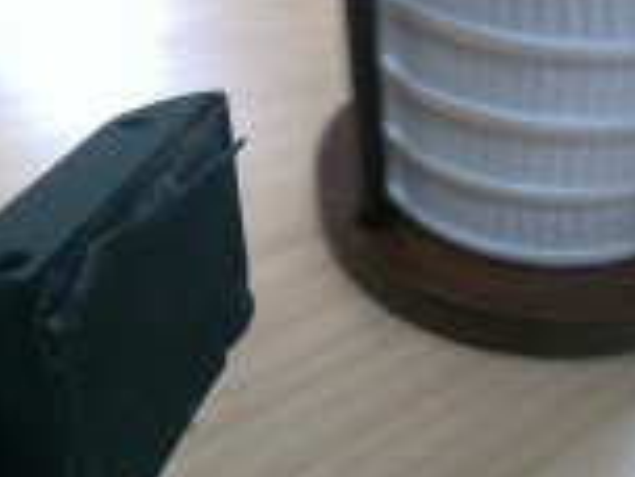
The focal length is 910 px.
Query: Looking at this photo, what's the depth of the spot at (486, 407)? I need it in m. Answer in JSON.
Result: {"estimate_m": 0.164}
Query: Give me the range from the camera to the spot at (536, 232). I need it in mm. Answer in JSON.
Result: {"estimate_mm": 169}
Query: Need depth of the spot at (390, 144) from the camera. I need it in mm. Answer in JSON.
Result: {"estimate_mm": 182}
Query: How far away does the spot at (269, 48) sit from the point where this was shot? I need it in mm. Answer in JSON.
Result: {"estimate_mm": 273}
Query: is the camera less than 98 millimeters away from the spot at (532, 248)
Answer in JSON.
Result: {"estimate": false}
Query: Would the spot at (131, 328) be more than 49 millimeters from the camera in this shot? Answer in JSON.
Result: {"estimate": true}
